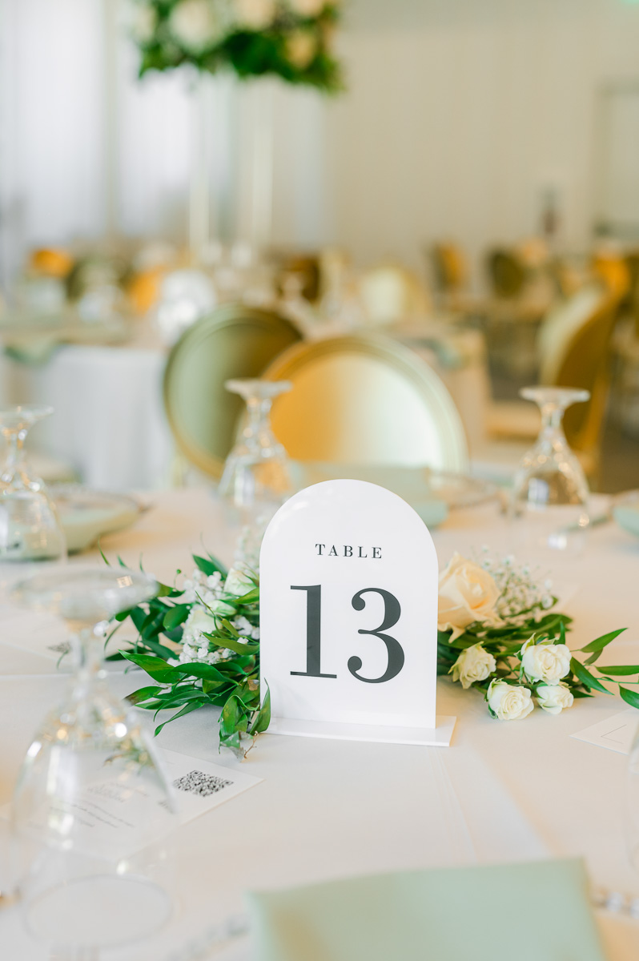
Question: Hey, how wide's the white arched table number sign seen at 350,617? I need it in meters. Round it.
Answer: About 0.12 m, judging by the image.

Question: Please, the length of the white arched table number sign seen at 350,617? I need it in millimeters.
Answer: around 179 mm

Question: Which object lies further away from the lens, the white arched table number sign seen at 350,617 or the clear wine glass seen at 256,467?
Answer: Farther: the clear wine glass

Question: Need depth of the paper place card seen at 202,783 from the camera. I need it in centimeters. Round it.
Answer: 104 cm, roughly.

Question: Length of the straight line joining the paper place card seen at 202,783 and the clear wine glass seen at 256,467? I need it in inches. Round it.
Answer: Estimated: 20 in.

